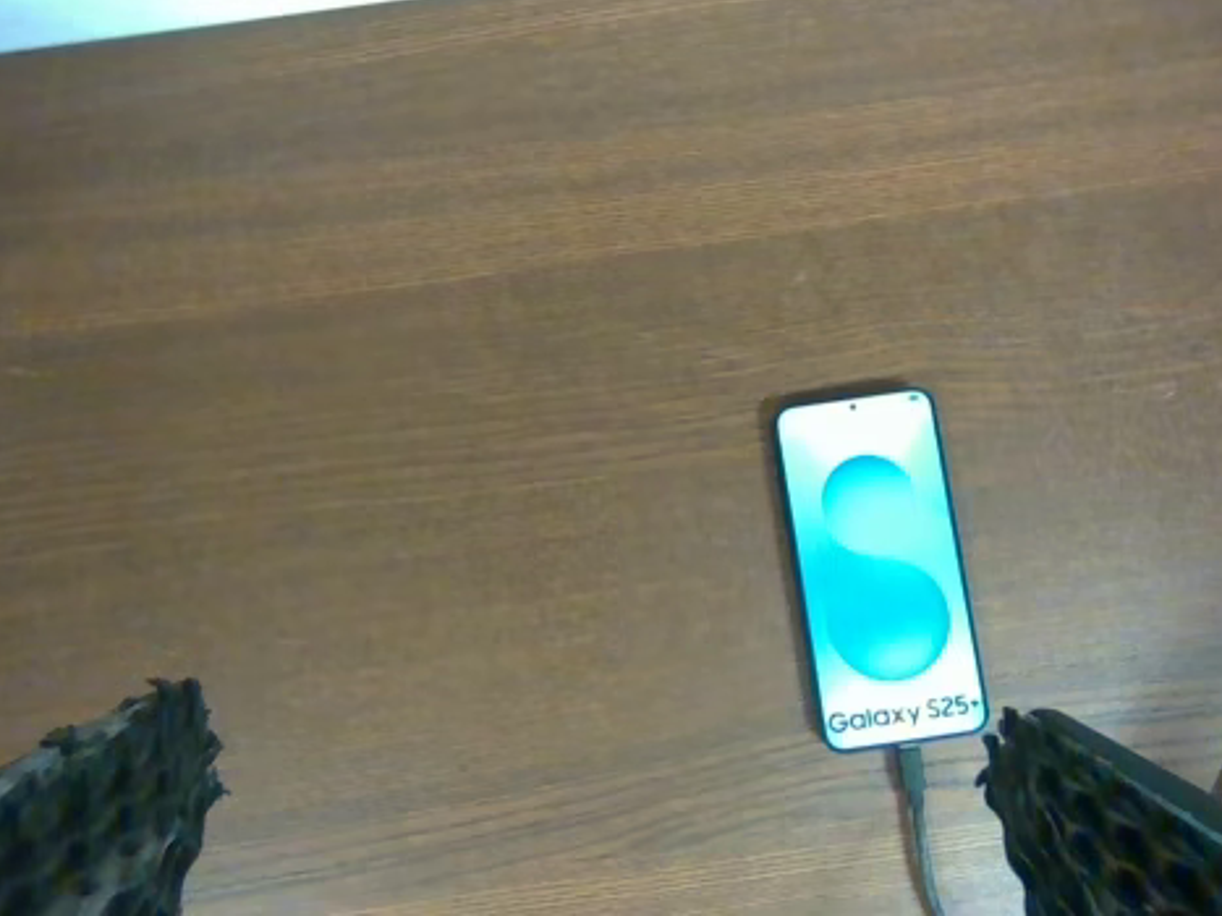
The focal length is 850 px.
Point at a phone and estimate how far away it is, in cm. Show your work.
Pixel: (859, 443)
Opposite edges: (849, 397), (909, 742)
Span in the image = √((909 - 849)² + (742 - 397)²) = 350 px
Physical span ≈ 15.9 cm
Depth = focal length · physical span / span in the image = 850 · 15.9 / 350 = 38.6 cm
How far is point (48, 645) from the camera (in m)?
0.39
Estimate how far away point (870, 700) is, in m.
0.38
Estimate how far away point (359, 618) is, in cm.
39.6
